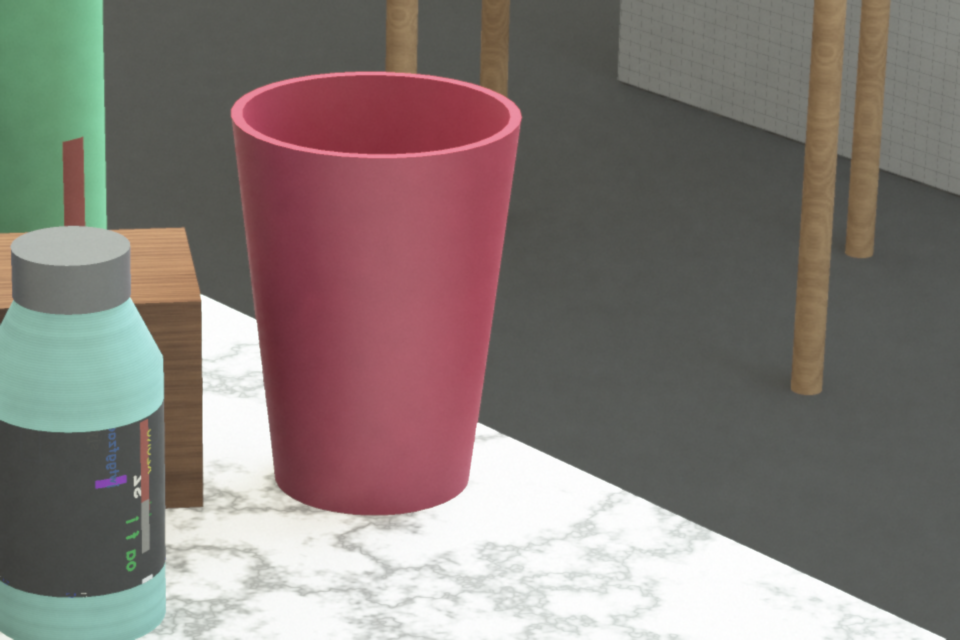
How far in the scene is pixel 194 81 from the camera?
12.552ft

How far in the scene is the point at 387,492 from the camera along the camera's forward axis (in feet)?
3.05

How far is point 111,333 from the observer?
2.720ft

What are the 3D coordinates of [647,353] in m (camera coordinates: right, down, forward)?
(0.154, 0.031, 3.046)

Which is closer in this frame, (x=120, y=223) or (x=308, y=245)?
(x=308, y=245)

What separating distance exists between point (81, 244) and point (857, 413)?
83.99 inches

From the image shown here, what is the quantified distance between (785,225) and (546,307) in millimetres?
357

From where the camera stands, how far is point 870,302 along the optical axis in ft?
10.46

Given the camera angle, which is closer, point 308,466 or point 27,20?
point 308,466

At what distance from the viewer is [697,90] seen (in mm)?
3757

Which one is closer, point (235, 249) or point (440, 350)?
point (440, 350)

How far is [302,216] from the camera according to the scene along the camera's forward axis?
0.90m

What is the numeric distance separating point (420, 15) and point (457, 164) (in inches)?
127.64

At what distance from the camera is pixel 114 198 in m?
3.43

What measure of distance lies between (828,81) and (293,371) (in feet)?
6.50

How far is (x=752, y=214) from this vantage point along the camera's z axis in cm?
342.5

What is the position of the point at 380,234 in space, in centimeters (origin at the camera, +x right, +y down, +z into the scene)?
(-2.7, -2.3, 89.2)
